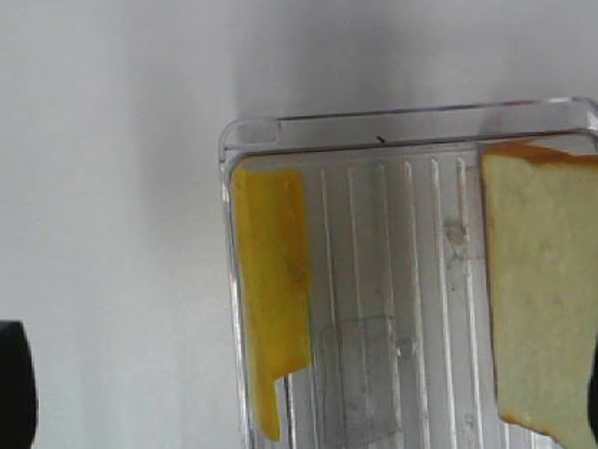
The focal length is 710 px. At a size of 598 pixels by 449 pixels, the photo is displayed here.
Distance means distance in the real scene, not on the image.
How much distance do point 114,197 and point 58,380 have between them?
77 mm

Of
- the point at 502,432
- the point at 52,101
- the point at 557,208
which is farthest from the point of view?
the point at 502,432

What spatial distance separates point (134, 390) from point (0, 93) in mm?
129

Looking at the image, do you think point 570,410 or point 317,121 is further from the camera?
point 317,121

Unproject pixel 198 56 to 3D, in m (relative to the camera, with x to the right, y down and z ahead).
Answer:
(-0.040, -0.067, 0.280)

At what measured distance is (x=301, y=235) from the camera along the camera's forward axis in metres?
0.29

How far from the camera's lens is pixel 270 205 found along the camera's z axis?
0.27m

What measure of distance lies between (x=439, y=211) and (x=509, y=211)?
0.106 ft

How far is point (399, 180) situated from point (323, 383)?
90 millimetres

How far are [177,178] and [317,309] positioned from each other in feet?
0.26

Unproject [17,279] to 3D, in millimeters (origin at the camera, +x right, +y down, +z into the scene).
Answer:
(-111, 21, 286)

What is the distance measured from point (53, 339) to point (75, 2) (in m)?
0.13

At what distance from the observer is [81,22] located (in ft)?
0.91

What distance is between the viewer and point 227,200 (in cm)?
28.1

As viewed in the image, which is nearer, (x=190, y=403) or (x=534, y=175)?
(x=534, y=175)

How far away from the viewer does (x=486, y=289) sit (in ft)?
0.97

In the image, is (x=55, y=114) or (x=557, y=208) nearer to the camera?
(x=557, y=208)

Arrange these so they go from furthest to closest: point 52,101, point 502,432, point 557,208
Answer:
1. point 502,432
2. point 52,101
3. point 557,208

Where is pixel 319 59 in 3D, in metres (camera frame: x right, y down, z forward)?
(0.008, -0.067, 0.283)

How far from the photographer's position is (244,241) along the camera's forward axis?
0.752ft

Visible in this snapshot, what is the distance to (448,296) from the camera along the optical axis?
296 millimetres

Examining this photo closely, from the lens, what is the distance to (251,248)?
0.755 ft

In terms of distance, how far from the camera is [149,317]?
0.953ft
